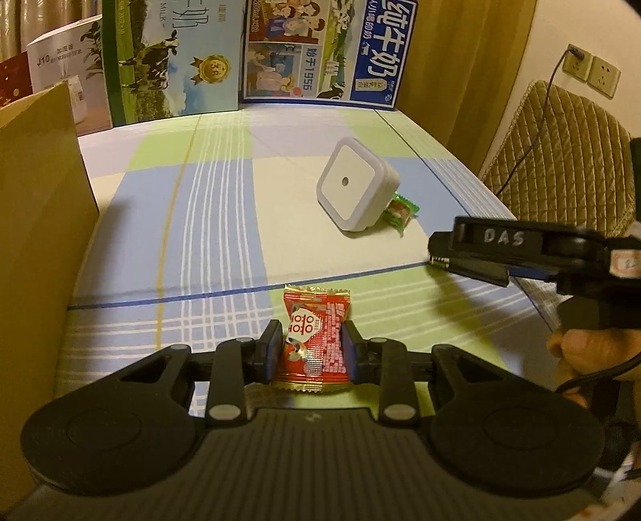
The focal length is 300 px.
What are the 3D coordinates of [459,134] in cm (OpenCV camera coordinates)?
(42.0, -34.1, 73.3)

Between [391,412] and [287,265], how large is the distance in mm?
165

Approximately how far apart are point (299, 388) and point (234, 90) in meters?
0.423

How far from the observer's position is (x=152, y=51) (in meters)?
0.301

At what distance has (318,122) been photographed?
417 mm

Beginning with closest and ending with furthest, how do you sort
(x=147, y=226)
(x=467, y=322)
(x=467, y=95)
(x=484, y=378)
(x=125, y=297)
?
1. (x=484, y=378)
2. (x=125, y=297)
3. (x=467, y=322)
4. (x=147, y=226)
5. (x=467, y=95)

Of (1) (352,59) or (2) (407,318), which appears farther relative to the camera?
(1) (352,59)

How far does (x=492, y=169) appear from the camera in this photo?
72.6 cm

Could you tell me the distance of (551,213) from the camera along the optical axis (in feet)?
1.863

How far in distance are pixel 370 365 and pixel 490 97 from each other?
2.930 ft

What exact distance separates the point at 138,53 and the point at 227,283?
0.366 meters

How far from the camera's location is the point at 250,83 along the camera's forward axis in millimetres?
425

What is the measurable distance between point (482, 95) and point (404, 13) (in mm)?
431

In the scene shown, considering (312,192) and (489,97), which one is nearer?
(312,192)

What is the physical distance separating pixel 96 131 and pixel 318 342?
0.463 metres

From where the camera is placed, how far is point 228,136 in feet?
1.156

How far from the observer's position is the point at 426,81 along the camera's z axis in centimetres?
58.4

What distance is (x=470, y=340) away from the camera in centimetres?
18.8

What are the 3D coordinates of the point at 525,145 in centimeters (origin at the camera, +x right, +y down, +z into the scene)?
(56.6, -28.8, 60.7)

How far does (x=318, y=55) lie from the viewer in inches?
16.26

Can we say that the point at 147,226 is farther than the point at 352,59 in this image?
No

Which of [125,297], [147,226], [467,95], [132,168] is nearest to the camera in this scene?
[125,297]

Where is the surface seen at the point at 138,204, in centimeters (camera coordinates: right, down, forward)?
(-16.5, -4.7, 24.5)
